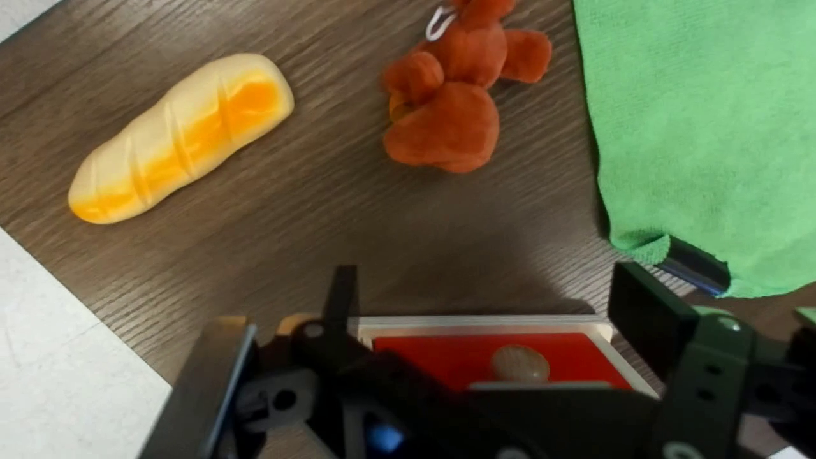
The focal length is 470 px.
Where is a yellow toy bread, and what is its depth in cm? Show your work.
Position in the image: (182, 140)
Opposite edges: (71, 211), (278, 69)
Apparent size = √((278 − 71)² + (211 − 69)²) = 251 px
True size ≈ 10.2 cm
Distance = focal length × true size ÷ apparent size = 470 × 10.2 ÷ 251 = 19.1 cm
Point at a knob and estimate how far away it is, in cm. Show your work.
Position in the image: (520, 363)
Opposite edges: (491, 364), (548, 364)
Apparent size = 548 − 491 = 57 px
True size ≈ 2.4 cm
Distance = focal length × true size ÷ apparent size = 470 × 2.4 ÷ 57 = 19.8 cm
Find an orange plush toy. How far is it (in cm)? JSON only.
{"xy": [446, 127], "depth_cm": 17.7}
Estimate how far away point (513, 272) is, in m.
0.253
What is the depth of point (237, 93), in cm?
18.1
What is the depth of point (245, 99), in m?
0.183
